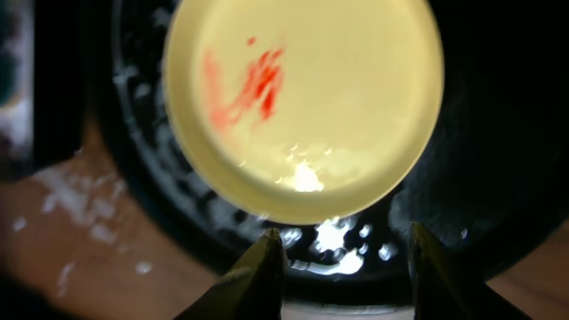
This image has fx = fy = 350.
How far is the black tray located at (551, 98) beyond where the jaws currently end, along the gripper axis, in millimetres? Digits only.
114
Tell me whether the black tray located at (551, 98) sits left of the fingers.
No
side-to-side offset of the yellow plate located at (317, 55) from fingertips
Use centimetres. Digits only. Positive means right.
-1.3
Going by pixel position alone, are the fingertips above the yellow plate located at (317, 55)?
No
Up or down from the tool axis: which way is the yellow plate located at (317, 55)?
up
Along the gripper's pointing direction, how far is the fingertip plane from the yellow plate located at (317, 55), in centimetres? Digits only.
15.3
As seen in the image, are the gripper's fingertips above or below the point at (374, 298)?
Above
